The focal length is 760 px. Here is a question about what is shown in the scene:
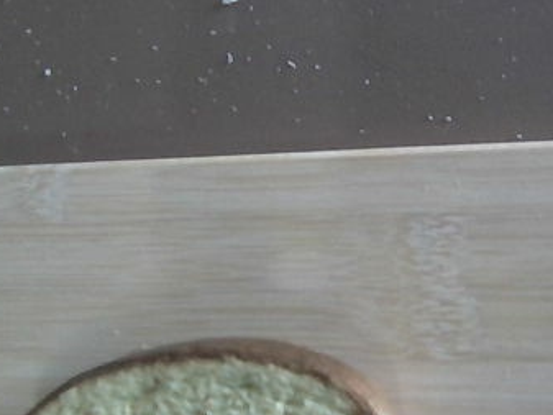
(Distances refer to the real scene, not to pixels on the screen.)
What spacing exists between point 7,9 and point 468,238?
15.9 cm

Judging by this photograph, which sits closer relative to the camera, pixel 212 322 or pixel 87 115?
pixel 212 322

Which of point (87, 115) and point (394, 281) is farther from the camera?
point (87, 115)

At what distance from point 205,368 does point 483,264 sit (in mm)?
76

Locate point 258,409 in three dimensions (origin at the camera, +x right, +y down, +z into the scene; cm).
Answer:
(-0.4, 5.1, 19.4)

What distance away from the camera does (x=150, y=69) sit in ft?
0.767

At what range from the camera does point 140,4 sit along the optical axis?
0.234 meters

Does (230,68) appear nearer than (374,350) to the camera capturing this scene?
No

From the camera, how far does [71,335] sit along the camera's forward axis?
0.741 ft

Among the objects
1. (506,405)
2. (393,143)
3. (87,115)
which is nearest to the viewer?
(506,405)

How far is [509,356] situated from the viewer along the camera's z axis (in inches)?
7.52

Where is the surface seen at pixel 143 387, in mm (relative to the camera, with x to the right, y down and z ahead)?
(-34, 47, 203)

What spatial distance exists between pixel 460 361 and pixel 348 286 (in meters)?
0.035

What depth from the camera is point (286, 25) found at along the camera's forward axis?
0.724 feet

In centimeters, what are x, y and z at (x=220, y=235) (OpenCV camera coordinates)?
(-1.5, 0.8, 21.3)

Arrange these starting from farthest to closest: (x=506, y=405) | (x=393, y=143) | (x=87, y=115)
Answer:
1. (x=87, y=115)
2. (x=393, y=143)
3. (x=506, y=405)

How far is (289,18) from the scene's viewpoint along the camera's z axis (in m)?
0.220

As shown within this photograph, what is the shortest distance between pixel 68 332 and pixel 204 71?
3.34 inches

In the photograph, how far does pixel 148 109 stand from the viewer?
234mm

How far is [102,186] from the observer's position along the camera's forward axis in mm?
222

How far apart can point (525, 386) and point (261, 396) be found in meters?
0.068

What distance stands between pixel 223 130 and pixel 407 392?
0.092 meters

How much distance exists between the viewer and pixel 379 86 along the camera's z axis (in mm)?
213
